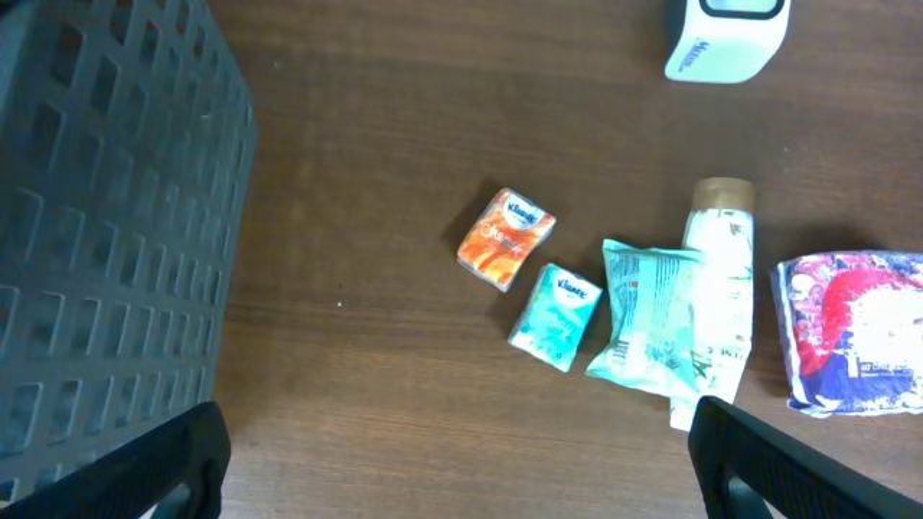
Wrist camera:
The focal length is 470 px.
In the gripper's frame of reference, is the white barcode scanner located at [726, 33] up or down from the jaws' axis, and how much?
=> 2.8 in up.
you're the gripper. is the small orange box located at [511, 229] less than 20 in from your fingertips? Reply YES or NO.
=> YES.
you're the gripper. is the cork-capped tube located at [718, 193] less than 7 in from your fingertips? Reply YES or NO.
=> NO.
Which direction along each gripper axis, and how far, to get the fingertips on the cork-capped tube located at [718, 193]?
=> 8.4 in right / 1.9 in down / 11.9 in forward.
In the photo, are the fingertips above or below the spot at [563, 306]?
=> Below.
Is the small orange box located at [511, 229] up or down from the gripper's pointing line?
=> Down.
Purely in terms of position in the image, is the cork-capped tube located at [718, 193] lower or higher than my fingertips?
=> Higher.
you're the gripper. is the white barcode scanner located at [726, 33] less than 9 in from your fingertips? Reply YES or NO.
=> NO.
